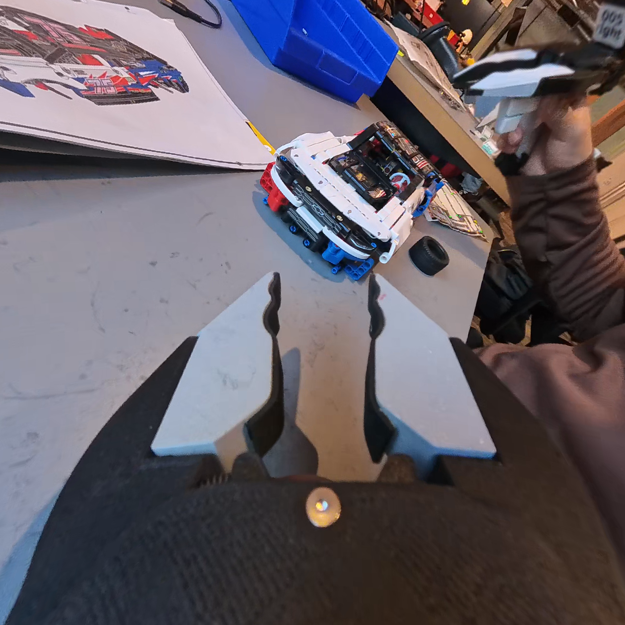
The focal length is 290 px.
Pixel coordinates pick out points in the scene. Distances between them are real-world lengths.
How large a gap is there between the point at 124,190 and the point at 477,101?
1.254 feet

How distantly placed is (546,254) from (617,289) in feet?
0.327

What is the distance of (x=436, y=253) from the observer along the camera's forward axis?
33.9 centimetres

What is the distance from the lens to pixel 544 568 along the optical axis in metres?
0.044

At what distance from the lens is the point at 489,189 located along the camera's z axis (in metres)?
0.618

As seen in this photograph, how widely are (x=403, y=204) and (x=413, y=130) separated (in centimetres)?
46.9

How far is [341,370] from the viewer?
0.649 ft

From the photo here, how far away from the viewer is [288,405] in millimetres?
166

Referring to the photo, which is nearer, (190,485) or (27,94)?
(190,485)

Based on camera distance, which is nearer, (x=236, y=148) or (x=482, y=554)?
(x=482, y=554)

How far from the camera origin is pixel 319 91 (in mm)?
459

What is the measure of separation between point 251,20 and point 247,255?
1.446 ft

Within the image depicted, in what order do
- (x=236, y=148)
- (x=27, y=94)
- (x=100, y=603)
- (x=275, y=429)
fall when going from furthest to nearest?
1. (x=236, y=148)
2. (x=27, y=94)
3. (x=275, y=429)
4. (x=100, y=603)

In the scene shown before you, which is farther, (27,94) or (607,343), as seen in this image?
(607,343)

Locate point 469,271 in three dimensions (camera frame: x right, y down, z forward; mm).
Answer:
(225, -59, 405)

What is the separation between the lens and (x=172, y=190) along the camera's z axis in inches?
7.83

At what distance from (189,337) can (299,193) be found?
160 mm

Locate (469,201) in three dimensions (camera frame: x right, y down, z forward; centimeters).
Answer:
(36.5, -25.8, 65.0)

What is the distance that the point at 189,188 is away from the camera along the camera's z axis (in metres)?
0.208

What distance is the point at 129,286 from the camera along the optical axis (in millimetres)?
154

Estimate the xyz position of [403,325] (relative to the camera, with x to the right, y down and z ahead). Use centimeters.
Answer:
(3.1, 0.4, 9.6)

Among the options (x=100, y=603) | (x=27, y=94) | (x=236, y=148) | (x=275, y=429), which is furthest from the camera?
(x=236, y=148)
